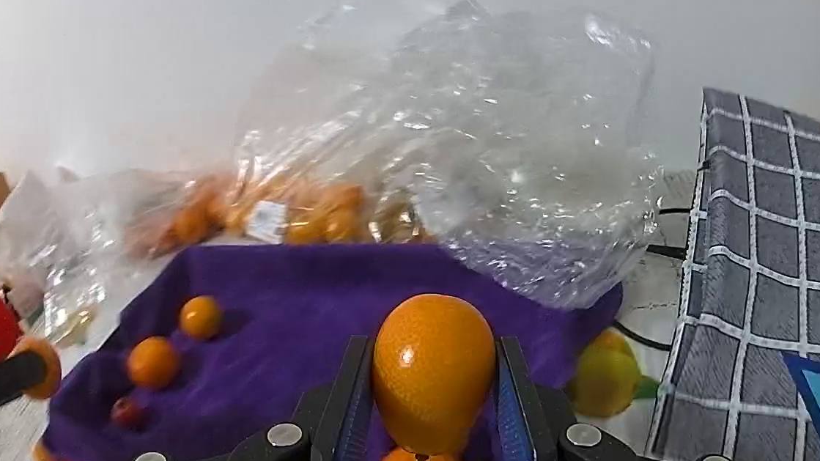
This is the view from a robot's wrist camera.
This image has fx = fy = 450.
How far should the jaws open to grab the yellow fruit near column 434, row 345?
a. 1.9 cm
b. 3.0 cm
b
